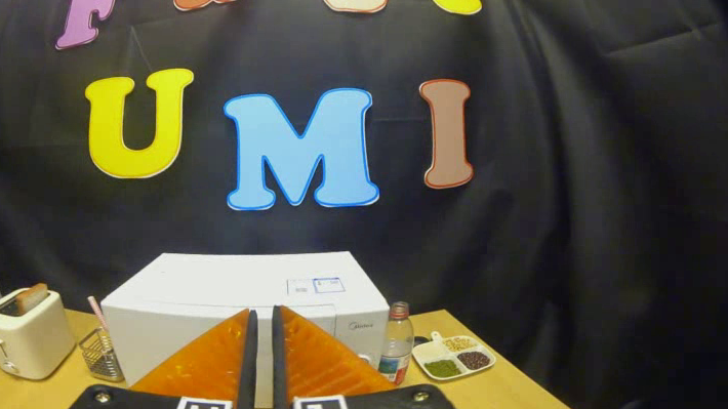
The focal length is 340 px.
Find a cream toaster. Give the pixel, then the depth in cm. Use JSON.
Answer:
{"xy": [24, 333], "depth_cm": 28.8}

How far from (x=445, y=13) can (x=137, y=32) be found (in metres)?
0.844

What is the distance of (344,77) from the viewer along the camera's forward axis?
71.6 cm

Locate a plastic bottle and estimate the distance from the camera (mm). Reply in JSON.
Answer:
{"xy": [397, 343], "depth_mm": 465}

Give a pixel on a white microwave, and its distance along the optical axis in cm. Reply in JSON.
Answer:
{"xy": [216, 292], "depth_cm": 42.6}

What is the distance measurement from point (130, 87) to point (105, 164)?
0.230 meters

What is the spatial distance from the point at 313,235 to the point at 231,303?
1.126 feet

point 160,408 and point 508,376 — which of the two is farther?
point 508,376

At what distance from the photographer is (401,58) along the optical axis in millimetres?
744

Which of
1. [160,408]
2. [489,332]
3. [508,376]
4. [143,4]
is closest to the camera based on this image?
[160,408]

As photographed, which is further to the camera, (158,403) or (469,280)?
(469,280)

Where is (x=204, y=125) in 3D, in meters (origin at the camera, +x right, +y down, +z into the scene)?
(-0.345, -0.200, 0.660)

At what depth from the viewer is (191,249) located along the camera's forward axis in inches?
26.79

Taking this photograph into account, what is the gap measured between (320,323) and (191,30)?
801mm

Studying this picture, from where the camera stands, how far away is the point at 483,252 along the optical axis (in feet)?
2.843

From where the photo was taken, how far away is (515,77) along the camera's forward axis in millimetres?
825

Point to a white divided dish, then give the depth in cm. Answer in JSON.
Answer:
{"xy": [454, 357], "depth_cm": 60.7}

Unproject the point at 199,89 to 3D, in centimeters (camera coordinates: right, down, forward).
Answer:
(-36.3, -30.2, 65.4)

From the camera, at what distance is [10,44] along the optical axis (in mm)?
480

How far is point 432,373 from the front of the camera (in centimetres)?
55.7

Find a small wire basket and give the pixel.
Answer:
(100, 352)

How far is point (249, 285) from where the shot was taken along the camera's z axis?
47.1 cm
